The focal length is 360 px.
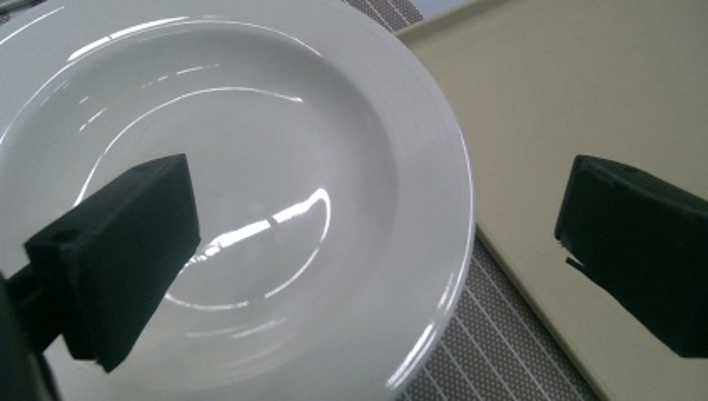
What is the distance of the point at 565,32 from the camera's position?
0.235 m

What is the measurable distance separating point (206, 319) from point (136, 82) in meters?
0.114

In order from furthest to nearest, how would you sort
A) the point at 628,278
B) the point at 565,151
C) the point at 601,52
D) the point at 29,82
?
the point at 601,52 → the point at 565,151 → the point at 29,82 → the point at 628,278

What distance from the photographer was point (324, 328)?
0.443ft

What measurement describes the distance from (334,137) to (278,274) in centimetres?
7.0

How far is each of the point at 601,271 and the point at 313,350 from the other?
0.308 ft

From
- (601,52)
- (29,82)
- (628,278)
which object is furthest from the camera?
(601,52)

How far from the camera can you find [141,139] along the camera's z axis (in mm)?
166

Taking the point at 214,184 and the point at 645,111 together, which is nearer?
the point at 214,184

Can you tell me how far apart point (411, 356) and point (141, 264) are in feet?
0.303

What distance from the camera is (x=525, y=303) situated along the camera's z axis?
171 millimetres

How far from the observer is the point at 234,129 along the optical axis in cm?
17.5

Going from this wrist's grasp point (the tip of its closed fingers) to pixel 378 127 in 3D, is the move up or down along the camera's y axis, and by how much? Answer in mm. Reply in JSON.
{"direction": "up", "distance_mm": 29}

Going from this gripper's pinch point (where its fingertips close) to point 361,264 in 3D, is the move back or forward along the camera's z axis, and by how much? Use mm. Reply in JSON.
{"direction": "forward", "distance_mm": 41}

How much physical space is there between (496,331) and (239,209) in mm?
129

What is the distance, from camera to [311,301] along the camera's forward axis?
0.483 feet

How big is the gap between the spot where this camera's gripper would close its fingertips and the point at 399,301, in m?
0.051

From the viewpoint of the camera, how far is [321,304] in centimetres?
14.5

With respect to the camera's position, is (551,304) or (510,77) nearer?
(551,304)

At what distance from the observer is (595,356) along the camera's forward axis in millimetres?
164

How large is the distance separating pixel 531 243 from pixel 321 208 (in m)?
0.106

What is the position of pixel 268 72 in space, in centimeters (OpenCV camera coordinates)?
(-4.3, -6.4, 18.1)

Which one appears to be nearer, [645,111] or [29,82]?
[29,82]

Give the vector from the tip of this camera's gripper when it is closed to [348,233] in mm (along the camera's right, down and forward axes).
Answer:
(-7, 19, 53)

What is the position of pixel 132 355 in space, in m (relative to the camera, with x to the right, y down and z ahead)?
(-0.079, 0.055, 0.128)

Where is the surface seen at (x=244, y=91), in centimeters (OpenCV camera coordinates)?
(-5.5, -5.5, 18.1)

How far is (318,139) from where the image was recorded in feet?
0.582
